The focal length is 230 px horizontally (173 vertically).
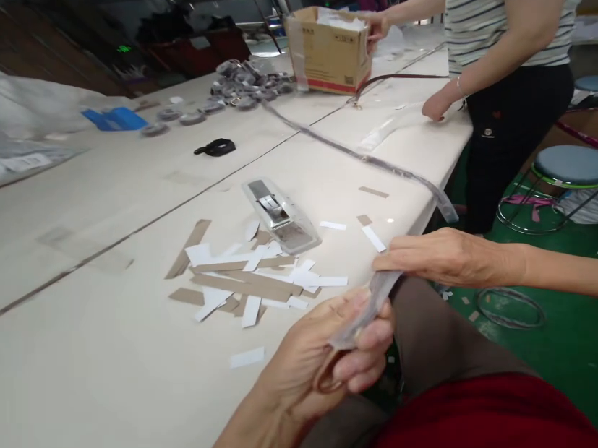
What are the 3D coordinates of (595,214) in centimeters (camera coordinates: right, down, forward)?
(144.4, -5.5, 73.4)

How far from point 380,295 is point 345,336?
0.137 feet

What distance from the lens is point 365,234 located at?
0.454m

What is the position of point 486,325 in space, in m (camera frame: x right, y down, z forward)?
(0.756, 0.579, 0.792)

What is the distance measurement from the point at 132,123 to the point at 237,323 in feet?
4.087

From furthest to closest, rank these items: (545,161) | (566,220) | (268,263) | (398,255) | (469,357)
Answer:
(566,220) > (545,161) > (268,263) > (469,357) > (398,255)

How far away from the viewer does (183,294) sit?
0.521 metres

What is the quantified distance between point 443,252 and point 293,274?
32.9 centimetres

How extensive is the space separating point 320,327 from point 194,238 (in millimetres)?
501

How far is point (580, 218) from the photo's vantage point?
802 millimetres

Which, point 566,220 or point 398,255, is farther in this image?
point 566,220

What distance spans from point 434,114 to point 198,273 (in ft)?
2.536

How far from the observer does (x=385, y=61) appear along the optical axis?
3.731ft

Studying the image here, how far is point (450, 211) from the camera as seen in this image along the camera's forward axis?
1.622 ft

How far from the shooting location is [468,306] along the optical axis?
0.855 meters

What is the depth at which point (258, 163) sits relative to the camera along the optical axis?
2.529ft

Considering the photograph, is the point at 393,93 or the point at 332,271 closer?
the point at 332,271

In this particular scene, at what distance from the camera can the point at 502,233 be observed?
94.2 cm

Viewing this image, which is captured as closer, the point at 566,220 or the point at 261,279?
the point at 261,279

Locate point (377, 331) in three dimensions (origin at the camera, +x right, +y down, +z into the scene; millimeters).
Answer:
(53, 100, 157)

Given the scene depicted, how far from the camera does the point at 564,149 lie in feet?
2.182

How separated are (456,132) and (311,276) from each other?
0.643 meters

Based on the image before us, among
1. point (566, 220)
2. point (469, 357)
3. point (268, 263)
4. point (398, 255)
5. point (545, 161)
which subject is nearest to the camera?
point (398, 255)
